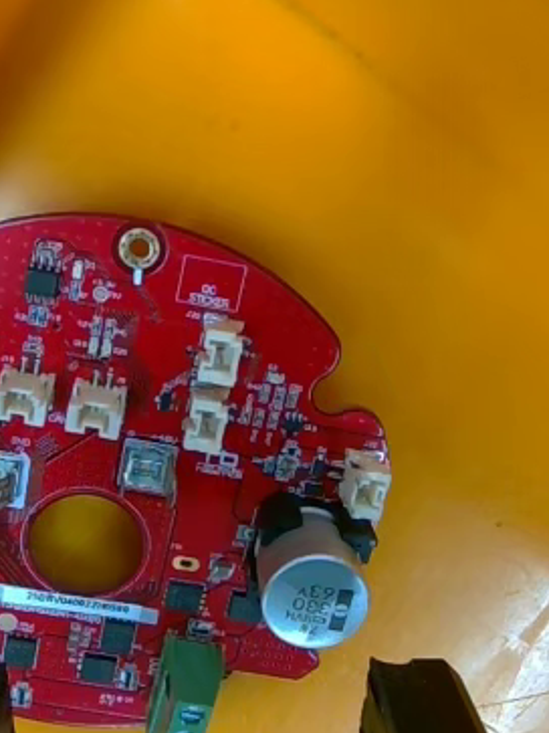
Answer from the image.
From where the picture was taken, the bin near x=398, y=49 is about 11.5 centimeters away.
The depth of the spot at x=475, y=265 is 13.6 centimeters.
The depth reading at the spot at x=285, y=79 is 12.5 centimeters.
